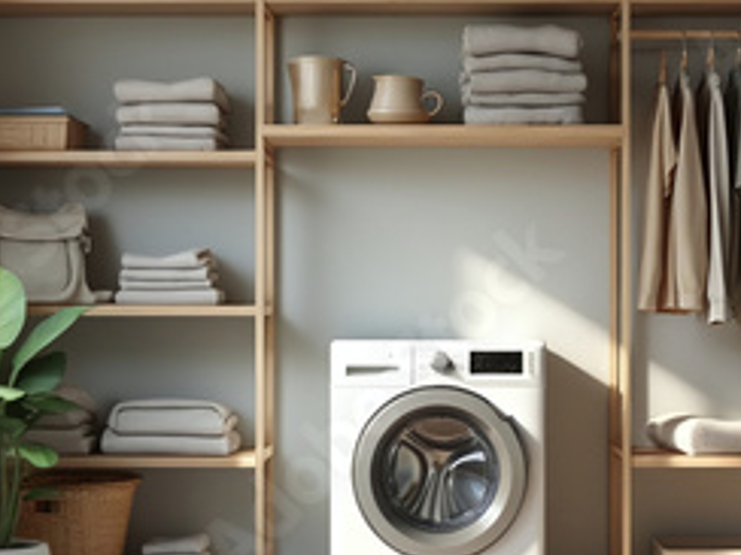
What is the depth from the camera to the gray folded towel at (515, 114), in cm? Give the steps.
Edge pixels: (463, 116), (582, 115)
True size parallel to the image plane ≈ 34.5 cm
Size in pixels = √((582 − 463)² + (116 − 115)²) = 119 px
Focal length ≈ 1580 px
Depth = focal length × true size / size in pixels = 1580 × 34.5 / 119 = 458.1 cm
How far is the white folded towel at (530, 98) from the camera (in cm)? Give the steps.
Edge pixels: (461, 99), (585, 100)
True size parallel to the image plane ≈ 35.7 cm
Size in pixels = √((585 − 461)² + (100 − 99)²) = 124 px
Depth = focal length × true size / size in pixels = 1580 × 35.7 / 124 = 454.9 cm
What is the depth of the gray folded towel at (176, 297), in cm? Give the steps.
Edge pixels: (115, 296), (224, 296)
True size parallel to the image plane ≈ 32.1 cm
Size in pixels = 224 − 115 = 109 px
Depth = focal length × true size / size in pixels = 1580 × 32.1 / 109 = 465.3 cm
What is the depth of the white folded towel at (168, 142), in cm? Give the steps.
Edge pixels: (113, 143), (222, 143)
True size parallel to the image plane ≈ 31.8 cm
Size in pixels = 222 − 113 = 109 px
Depth = focal length × true size / size in pixels = 1580 × 31.8 / 109 = 461.0 cm
